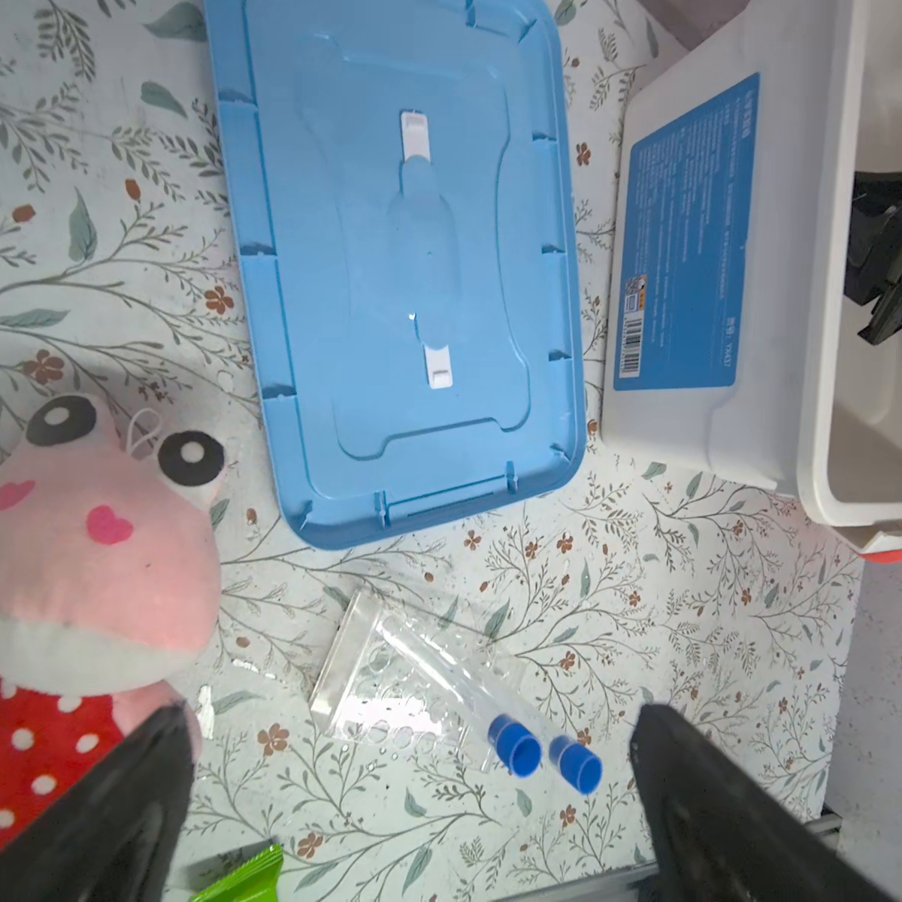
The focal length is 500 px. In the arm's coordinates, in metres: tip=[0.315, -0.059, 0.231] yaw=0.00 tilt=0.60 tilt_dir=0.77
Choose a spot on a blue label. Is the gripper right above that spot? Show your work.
Blue label: at (690, 167)
Going straight down, the gripper lands at: (241, 518)
Error right in the image: about 0.295 m
Error up in the image: about 0.219 m
Image right, in the arm's axes = (cos(yaw), sin(yaw)) = (cos(0.00), sin(0.00)) = (1.000, 0.000)
Image up, in the arm's axes = (-sin(yaw), cos(yaw)) = (0.000, 1.000)
Move = error right * image right + error up * image up = 0.295 * (1.000, 0.000) + 0.219 * (0.000, 1.000) = (0.295, 0.219) m
New position = tip + move = (0.315, -0.059) + (0.295, 0.219) = (0.610, 0.160) m
Distance to move = sqrt(0.295^2 + 0.219^2) = 0.367 m
Lined up (within 0.02 m)? 0.367 >= 0.02, so no
